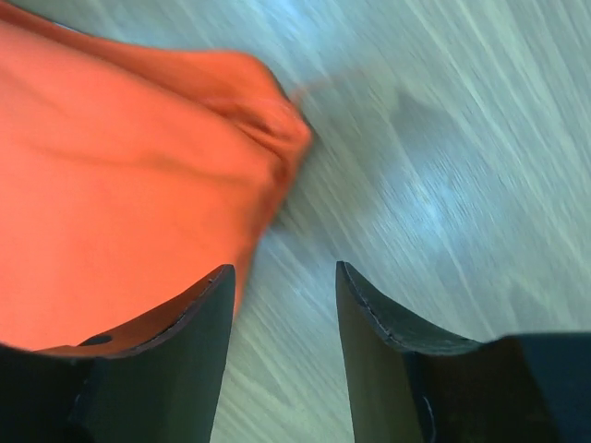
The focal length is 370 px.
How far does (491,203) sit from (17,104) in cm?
23.6

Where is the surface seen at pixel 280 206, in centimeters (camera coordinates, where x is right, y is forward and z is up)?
(-0.8, 18.2, 0.9)

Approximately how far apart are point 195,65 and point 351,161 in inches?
3.24

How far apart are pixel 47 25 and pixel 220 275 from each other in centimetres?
14.3

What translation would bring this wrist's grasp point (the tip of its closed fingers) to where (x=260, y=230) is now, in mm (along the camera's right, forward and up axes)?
(-13, 38, 16)

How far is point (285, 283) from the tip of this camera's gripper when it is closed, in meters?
0.050

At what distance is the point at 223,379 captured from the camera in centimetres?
22.7

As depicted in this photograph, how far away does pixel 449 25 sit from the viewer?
145mm

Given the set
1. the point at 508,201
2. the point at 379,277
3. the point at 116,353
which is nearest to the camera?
the point at 116,353

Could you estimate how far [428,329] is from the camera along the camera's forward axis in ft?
0.265

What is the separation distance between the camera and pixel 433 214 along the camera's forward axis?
0.174 meters

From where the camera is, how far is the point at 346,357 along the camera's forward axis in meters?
0.119

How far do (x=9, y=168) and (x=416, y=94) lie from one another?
0.690ft

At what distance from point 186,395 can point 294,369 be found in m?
0.143

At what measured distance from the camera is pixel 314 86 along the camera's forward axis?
16.0 cm

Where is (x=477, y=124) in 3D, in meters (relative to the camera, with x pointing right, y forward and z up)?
(0.078, 0.157, 0.043)

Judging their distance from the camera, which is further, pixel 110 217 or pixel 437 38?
pixel 110 217

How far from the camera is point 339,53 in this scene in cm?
15.4

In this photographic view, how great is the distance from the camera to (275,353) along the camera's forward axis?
215 millimetres

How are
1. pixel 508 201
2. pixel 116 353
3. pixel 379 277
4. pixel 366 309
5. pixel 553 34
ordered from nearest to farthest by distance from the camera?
pixel 116 353 → pixel 366 309 → pixel 553 34 → pixel 508 201 → pixel 379 277

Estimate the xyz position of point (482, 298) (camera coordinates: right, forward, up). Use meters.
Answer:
(0.095, 0.185, -0.038)

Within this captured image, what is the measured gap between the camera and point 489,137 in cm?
15.8

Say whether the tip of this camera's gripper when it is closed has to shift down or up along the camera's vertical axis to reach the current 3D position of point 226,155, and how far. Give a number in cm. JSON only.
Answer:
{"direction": "up", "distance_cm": 5.2}

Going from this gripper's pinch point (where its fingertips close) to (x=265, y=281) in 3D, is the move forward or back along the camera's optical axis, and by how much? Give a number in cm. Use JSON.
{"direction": "forward", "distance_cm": 4.9}

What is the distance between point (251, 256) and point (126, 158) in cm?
8.1

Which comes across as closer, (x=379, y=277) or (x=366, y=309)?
(x=366, y=309)

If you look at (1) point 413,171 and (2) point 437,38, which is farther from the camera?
(1) point 413,171
